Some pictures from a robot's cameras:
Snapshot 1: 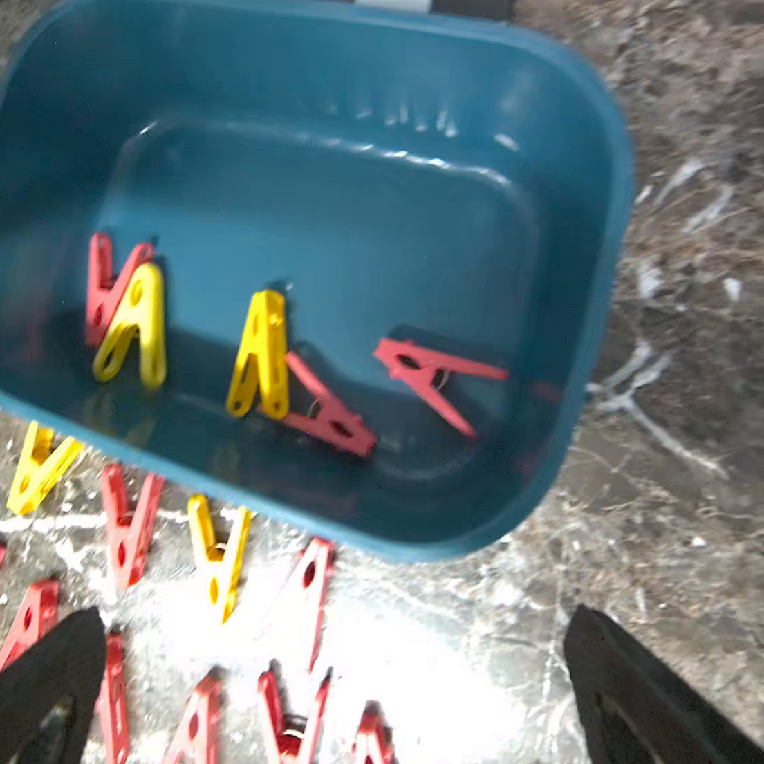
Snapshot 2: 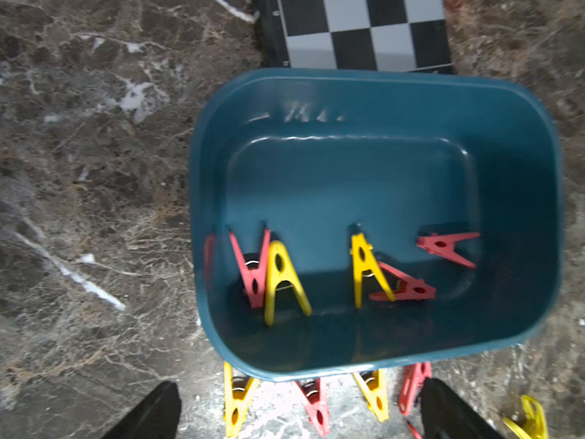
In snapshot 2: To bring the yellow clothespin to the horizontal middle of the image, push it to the left.
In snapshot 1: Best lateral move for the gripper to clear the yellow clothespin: right.
